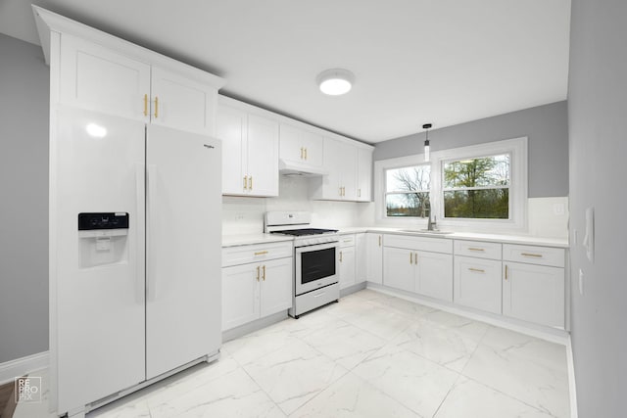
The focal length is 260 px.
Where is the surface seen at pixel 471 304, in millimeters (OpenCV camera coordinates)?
(1873, 1136, 3055)

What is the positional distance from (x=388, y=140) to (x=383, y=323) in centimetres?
301

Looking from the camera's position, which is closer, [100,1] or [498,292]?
[100,1]

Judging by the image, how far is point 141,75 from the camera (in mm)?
1879

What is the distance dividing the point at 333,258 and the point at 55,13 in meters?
3.28

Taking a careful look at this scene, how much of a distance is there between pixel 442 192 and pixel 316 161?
196cm

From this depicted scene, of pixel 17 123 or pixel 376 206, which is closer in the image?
pixel 17 123

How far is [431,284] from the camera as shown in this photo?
3391mm

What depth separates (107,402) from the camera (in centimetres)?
168

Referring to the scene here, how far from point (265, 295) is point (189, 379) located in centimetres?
99

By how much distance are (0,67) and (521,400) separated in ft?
14.6

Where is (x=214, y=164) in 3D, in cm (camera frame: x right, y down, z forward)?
(-83, -37, 215)

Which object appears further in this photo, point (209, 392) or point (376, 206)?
point (376, 206)

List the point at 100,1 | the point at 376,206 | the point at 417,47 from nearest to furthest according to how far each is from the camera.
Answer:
the point at 100,1
the point at 417,47
the point at 376,206

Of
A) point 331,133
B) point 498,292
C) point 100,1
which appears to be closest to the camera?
point 100,1

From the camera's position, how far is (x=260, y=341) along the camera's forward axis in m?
2.52

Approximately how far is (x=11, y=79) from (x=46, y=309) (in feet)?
6.01

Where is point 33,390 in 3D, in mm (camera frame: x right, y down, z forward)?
(-2016, 1306, 1860)

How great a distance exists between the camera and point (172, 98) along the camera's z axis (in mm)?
2023

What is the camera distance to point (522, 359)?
2.22 meters

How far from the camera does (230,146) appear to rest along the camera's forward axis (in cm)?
278

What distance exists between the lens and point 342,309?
3.28 metres

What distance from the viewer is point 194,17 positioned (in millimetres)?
1715
